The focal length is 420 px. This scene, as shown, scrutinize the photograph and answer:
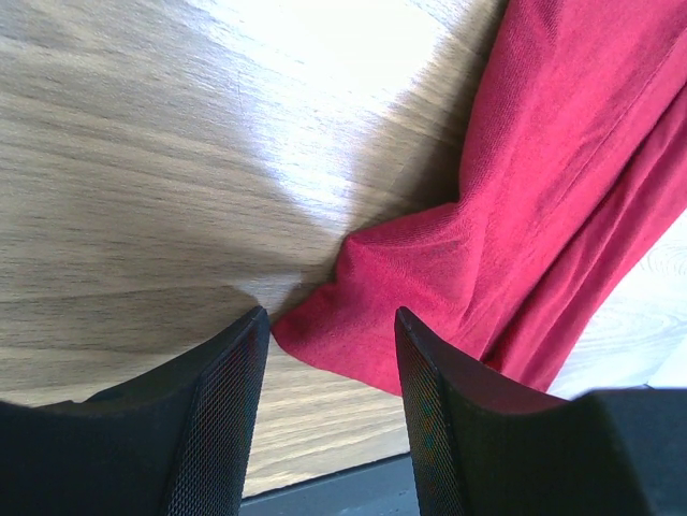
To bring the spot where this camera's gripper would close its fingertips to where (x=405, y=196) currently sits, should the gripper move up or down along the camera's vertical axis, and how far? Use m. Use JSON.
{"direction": "up", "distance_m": 0.044}

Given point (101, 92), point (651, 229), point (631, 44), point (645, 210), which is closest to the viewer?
point (101, 92)

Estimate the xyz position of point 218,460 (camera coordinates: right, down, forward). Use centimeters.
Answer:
(-2.8, 4.3, 9.1)

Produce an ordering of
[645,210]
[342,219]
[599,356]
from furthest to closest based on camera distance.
[599,356], [645,210], [342,219]

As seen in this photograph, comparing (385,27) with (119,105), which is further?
(385,27)

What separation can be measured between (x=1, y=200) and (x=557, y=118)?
19.1cm

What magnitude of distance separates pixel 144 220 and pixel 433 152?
0.328ft

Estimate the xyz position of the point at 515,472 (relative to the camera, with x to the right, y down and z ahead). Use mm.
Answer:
(20, 25, 50)

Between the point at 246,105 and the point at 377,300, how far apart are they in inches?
3.53

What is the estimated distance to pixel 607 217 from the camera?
0.807ft

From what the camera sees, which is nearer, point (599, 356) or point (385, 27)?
point (385, 27)

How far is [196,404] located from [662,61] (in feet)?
0.78

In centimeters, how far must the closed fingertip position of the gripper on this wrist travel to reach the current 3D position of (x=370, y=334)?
3.5

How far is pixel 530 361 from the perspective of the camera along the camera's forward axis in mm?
301

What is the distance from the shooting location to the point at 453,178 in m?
0.17

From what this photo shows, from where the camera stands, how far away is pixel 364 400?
0.728 feet

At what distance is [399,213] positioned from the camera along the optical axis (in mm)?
161

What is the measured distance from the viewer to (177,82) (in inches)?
3.85

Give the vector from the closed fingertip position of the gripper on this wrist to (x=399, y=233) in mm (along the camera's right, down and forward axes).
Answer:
(26, -30, 7)

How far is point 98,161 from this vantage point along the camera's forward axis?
9.8cm

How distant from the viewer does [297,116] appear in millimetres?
119

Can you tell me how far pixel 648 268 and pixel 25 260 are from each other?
431 mm

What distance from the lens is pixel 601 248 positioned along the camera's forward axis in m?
0.26

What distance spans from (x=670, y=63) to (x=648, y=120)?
0.096 feet

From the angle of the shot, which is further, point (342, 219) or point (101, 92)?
point (342, 219)

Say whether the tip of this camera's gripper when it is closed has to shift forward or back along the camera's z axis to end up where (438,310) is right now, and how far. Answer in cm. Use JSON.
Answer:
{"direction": "forward", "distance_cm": 4.1}

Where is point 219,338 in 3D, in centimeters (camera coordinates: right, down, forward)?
(-3.4, 2.0, 11.2)
